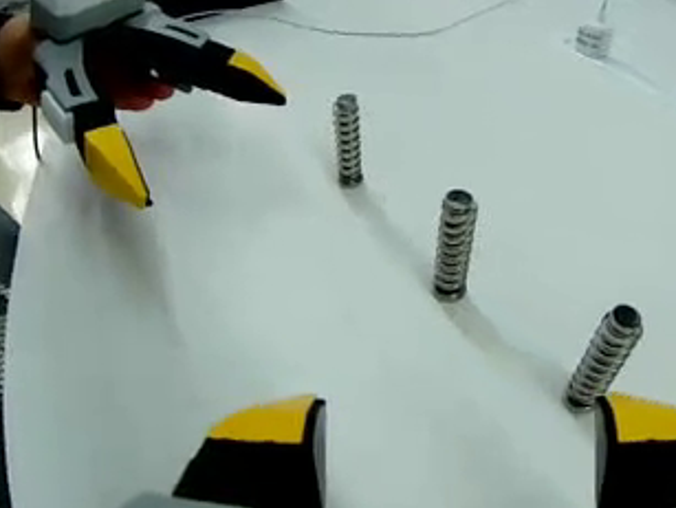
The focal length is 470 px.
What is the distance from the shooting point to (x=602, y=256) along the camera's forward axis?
224 mm

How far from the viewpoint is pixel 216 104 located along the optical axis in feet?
1.272

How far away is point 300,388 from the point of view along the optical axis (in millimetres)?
191

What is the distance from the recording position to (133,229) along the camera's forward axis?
0.273 meters

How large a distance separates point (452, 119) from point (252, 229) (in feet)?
0.593

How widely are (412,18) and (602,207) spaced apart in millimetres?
408

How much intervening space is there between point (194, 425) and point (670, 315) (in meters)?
0.228

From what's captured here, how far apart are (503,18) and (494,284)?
0.483 metres

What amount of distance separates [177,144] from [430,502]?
302mm

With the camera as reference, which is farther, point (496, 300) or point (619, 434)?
point (496, 300)

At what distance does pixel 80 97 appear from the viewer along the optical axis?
20.9 centimetres

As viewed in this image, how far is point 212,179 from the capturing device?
305 mm

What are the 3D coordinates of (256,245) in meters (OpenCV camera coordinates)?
(-0.045, -0.004, 0.255)

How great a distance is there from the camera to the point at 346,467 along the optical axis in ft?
0.539

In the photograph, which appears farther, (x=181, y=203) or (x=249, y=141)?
(x=249, y=141)

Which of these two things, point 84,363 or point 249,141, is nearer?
point 84,363

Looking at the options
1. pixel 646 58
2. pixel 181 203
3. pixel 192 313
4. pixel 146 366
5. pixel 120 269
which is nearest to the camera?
pixel 146 366

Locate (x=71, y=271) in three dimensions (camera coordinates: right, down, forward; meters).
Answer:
(-0.165, 0.017, 0.250)

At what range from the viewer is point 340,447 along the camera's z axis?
6.71 inches

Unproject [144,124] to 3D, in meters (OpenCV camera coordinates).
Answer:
(-0.177, -0.104, 0.375)

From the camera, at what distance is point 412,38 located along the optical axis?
48.4 centimetres

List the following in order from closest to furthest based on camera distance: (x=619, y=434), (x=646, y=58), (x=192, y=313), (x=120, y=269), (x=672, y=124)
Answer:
(x=619, y=434) → (x=192, y=313) → (x=120, y=269) → (x=672, y=124) → (x=646, y=58)

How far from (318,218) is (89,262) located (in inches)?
5.73
